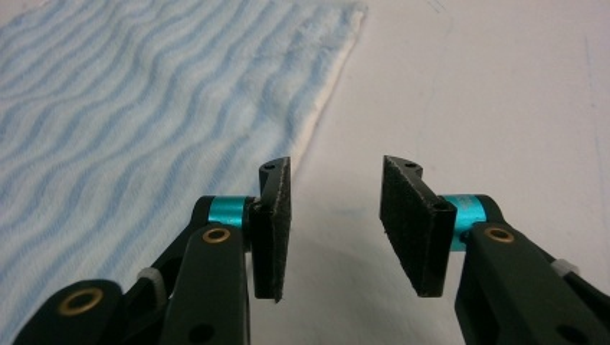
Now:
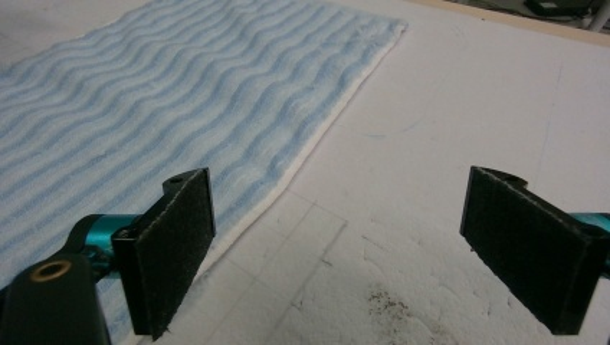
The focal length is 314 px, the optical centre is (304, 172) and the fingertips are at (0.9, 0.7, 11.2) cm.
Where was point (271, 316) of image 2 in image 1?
out of view
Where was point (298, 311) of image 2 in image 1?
out of view
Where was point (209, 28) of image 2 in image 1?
[91, 59]
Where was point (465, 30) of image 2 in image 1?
[445, 4]
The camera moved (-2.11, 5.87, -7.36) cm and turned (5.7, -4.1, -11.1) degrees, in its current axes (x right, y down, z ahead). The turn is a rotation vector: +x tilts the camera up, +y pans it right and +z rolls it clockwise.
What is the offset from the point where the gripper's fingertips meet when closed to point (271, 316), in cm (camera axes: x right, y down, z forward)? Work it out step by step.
Match in image 1: out of view, so can't triangulate
Depth ≈ 12.9 cm
Right of the camera = (x - centre x) · depth / focal length = (271 - 304) · 12.9 / 314 = -1.4 cm
Down from the camera = (y - centre y) · depth / focal length = (316 - 172) · 12.9 / 314 = 5.9 cm
From the fingertips = (right, down, depth) - fingertips = (-1.4, 5.9, 12.9) - (0.9, 0.7, 11.2) = (-2.3, 5.2, 1.7) cm
If I closed now, would that point be between the fingertips? no
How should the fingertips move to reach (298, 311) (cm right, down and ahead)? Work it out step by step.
Match in image 1: out of view, so can't triangulate
Depth ≈ 13.0 cm
Right of the camera = (x - centre x) · depth / focal length = (298 - 304) · 13.0 / 314 = -0.2 cm
Down from the camera = (y - centre y) · depth / focal length = (311 - 172) · 13.0 / 314 = 5.8 cm
From the fingertips = (right, down, depth) - fingertips = (-0.2, 5.8, 13.0) - (0.9, 0.7, 11.2) = (-1.1, 5.1, 1.8) cm
If I closed now, would that point be between the fingertips? no
